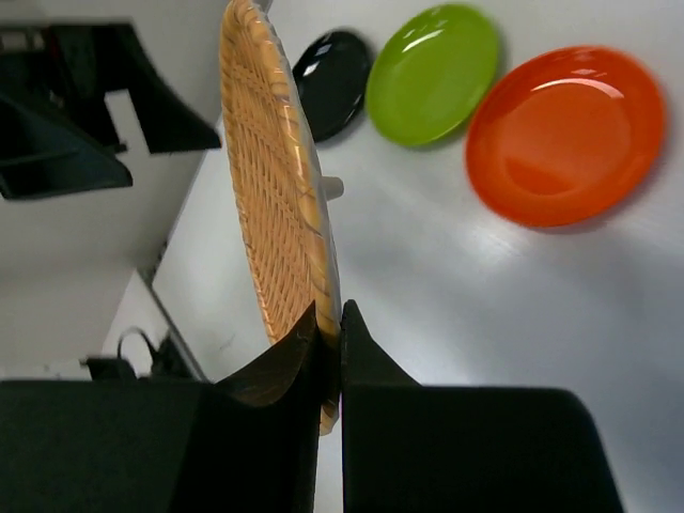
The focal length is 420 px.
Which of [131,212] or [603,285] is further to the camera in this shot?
[131,212]

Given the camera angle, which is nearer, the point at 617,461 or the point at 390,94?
the point at 617,461

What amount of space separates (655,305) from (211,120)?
0.724m

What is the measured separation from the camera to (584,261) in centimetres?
32.3

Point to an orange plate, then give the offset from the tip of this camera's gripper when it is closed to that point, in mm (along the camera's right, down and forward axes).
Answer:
[564,134], offset (180, -117, 192)

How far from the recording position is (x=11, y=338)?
2.438 feet

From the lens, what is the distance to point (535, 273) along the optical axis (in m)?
0.345

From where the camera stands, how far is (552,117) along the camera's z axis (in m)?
0.349

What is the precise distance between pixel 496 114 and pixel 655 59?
119 millimetres

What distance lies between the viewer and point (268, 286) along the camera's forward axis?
0.238 metres

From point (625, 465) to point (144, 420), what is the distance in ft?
1.165

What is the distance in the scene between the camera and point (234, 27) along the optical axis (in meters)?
0.168

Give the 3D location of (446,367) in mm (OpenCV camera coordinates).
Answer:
(87, 104, 384)

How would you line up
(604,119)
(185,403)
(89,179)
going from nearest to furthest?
(185,403), (89,179), (604,119)

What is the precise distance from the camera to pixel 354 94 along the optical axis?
497 millimetres

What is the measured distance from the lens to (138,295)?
2.611ft

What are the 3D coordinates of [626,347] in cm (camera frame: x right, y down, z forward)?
(19.7, 6.8, 29.7)

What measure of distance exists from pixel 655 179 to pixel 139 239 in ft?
2.629
